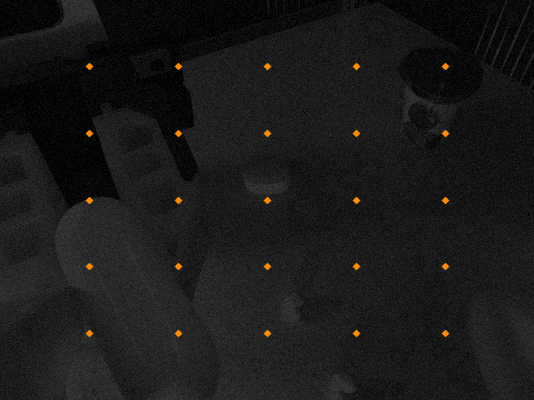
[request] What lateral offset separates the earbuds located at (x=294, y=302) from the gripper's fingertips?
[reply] Compared with the fingertips, the earbuds located at (x=294, y=302) sits off to the side by 0.9 inches right.
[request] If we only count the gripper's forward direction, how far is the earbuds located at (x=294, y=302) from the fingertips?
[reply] Along the gripper's pointing direction, the earbuds located at (x=294, y=302) lies ahead of the fingertips by 8.4 inches.
